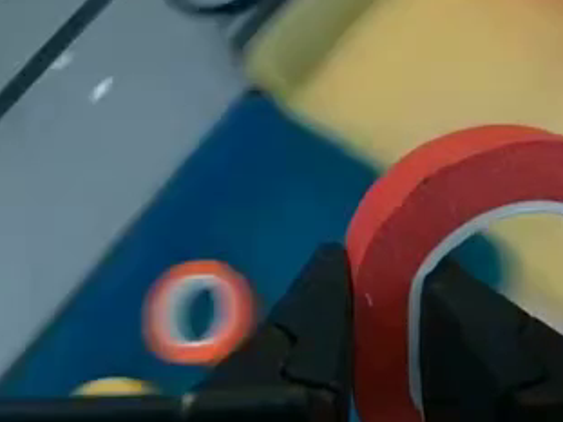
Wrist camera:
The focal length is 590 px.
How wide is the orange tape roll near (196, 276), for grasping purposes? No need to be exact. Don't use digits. seven centimetres
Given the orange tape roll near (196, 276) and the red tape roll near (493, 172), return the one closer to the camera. the red tape roll
